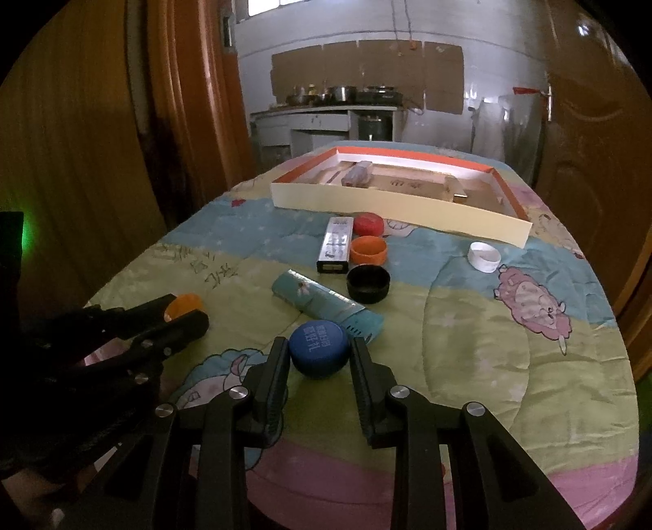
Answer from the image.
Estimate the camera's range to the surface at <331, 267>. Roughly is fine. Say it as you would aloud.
one hundred ninety-five millimetres
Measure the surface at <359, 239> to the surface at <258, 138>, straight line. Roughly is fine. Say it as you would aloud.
two thousand one hundred sixty-one millimetres
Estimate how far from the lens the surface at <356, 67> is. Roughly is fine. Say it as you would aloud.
one thousand five hundred ninety-nine millimetres
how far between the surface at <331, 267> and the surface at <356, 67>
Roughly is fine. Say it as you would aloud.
two thousand three hundred thirty millimetres
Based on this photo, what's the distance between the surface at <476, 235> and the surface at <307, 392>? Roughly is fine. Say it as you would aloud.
two hundred sixteen millimetres
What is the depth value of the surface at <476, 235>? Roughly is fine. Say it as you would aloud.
two hundred seventeen millimetres
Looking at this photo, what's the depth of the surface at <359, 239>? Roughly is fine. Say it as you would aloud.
two hundred ten millimetres
